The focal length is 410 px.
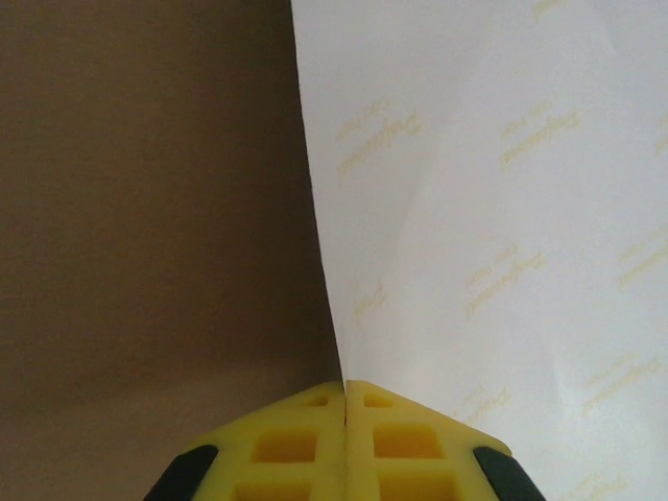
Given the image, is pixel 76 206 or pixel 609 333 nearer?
pixel 76 206

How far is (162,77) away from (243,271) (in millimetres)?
57

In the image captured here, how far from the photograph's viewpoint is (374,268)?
0.119 metres

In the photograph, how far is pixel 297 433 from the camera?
70 mm

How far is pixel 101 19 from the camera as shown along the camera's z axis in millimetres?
104

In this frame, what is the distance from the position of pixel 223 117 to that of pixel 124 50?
2.9cm

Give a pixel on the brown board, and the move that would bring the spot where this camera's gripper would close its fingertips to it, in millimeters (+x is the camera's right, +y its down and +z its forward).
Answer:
[147, 209], offset (-53, -46, 17)

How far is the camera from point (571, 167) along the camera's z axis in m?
0.127

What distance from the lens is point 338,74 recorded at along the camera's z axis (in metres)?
0.114

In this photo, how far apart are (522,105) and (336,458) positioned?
0.111 meters

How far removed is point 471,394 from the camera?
126 mm

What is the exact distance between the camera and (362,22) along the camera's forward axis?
0.372 ft

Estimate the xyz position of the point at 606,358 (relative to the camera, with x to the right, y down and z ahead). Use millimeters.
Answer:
(89, 36, 135)

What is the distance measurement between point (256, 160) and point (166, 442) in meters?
0.084

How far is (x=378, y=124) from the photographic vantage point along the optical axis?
0.381 ft

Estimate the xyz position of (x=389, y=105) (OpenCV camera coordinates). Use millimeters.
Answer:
(14, -41, 116)

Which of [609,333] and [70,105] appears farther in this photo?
[609,333]

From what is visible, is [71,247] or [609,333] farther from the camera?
[609,333]
